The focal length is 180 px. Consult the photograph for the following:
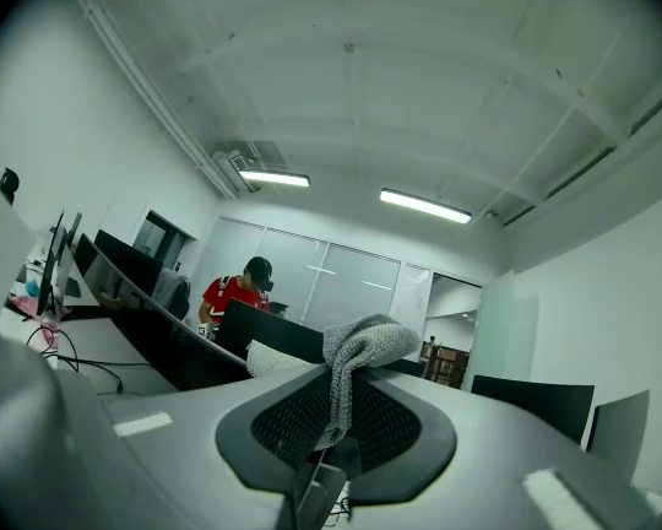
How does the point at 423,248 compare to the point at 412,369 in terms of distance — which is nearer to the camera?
the point at 412,369

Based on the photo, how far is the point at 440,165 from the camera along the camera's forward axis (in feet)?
6.647

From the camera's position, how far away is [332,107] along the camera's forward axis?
196.2 centimetres

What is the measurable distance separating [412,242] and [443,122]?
5.617 ft

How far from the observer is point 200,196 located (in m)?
3.017

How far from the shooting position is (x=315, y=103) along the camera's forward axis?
196.2 cm

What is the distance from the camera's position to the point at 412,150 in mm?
2000

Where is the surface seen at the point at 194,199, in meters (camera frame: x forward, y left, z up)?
(2.905, 2.514, 1.217)

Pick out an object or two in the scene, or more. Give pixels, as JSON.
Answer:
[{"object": "cloth", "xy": [359, 349]}]

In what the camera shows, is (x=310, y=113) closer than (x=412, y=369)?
No

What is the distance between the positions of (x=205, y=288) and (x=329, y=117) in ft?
10.871

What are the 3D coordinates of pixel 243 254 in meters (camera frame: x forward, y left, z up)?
(3.003, 1.493, 0.185)

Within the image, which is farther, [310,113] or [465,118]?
[310,113]

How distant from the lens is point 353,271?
8.837 feet

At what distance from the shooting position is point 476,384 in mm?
358

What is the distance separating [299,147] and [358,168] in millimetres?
1049

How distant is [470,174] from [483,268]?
4.921 ft

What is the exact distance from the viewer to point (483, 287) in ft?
7.419
